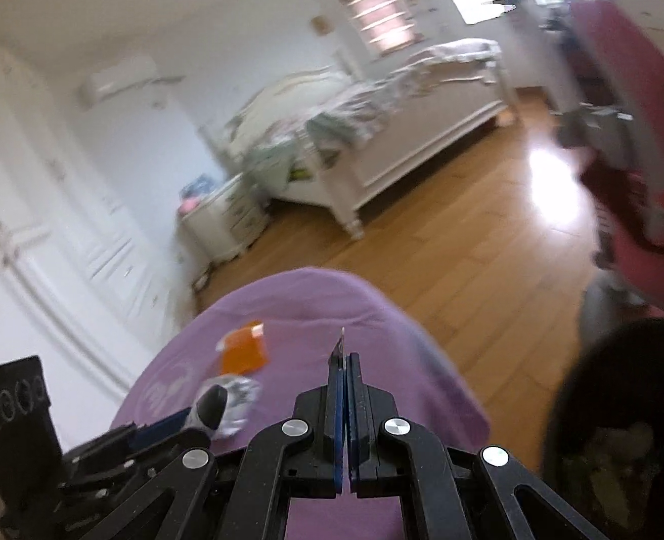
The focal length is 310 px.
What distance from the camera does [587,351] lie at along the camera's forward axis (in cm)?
25.1

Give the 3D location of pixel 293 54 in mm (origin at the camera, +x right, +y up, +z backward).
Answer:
(-476, 2649, -3171)

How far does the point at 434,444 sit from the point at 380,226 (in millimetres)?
1744

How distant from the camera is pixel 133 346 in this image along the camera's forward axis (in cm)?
100.8

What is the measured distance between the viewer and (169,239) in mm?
2550

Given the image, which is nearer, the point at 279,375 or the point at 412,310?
the point at 279,375

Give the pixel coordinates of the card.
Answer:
(339, 346)

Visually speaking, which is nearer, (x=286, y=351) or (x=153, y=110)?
(x=286, y=351)

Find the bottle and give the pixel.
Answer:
[211,404]

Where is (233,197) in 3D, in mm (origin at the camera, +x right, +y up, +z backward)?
(-905, 674, -2742)

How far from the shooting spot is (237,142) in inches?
125.83

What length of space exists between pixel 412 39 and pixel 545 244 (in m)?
3.582

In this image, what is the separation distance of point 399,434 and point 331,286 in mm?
336

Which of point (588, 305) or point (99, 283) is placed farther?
point (99, 283)

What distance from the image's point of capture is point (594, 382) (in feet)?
0.830

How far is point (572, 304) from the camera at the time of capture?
0.757m

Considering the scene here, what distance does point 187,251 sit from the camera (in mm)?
2707

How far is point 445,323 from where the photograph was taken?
100.6 centimetres

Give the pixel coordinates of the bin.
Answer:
[640,434]

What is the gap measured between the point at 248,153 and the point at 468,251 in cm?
275.3
